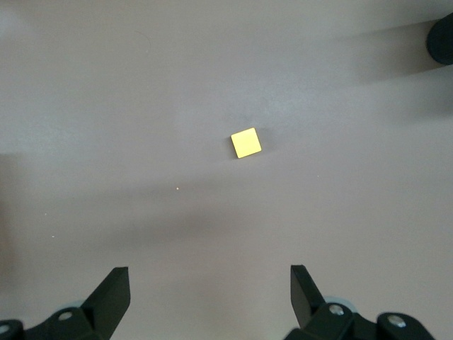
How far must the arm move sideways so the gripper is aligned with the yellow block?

right by 1.9 inches

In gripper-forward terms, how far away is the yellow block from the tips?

15.3 inches

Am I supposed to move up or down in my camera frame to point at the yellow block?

up

